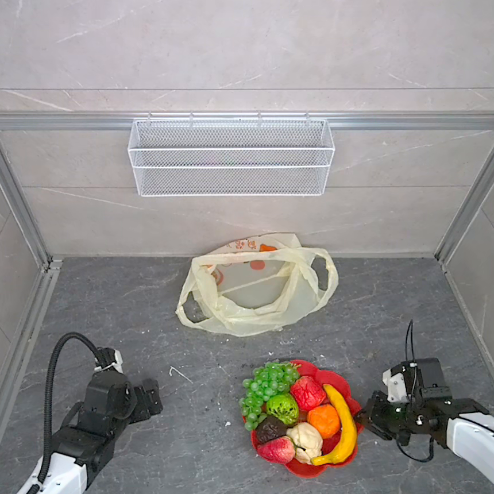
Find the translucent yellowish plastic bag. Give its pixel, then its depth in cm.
(259, 284), 116.1 cm
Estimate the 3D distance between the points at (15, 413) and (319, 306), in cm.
75.9
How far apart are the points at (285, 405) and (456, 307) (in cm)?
64.4
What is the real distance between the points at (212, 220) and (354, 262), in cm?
43.2
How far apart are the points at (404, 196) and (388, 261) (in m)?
0.205
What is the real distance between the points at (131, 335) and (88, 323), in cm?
12.1
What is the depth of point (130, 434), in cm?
89.7
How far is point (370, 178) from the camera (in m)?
1.074
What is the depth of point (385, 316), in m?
1.102
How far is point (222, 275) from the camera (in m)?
1.182
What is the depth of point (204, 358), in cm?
101.8
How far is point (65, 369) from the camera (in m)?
0.999
